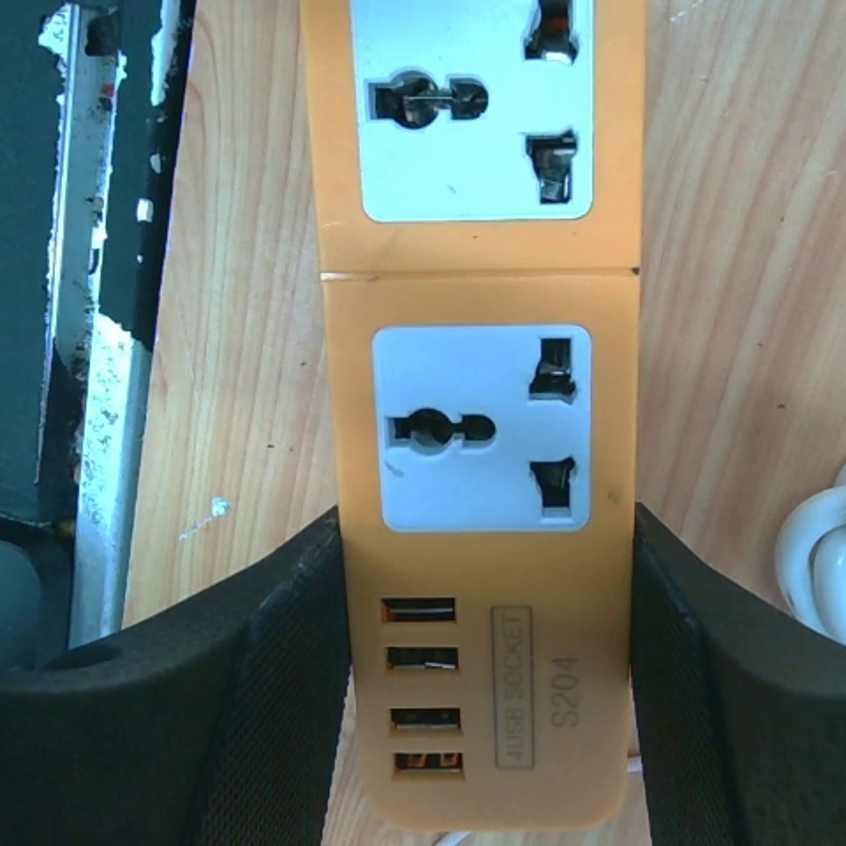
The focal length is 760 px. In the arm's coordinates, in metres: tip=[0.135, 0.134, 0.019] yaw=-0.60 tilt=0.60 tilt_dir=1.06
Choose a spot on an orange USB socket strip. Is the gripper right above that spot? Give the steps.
Orange USB socket strip: at (476, 96)
Spot straight below the gripper: (493, 518)
Offset right in the picture ≈ 0.000 m
Offset up in the picture ≈ 0.074 m
Picture right, in the arm's axes = (cos(yaw), sin(yaw)) = (cos(-0.60), sin(-0.60)) = (0.825, -0.565)
Picture up, in the arm's axes = (-sin(yaw), cos(yaw)) = (0.565, 0.825)
Move = offset right × picture right + offset up × picture up = 0.000 × (0.825, -0.565) + 0.074 × (0.565, 0.825) = (0.042, 0.061) m
Goal = tip + move = (0.135, 0.134) + (0.042, 0.061) = (0.177, 0.195) m
Length of the move = √(0.042² + 0.061²) = 0.074 m
Lined up (within 0.02 m)? 0.074 ≥ 0.02, so no
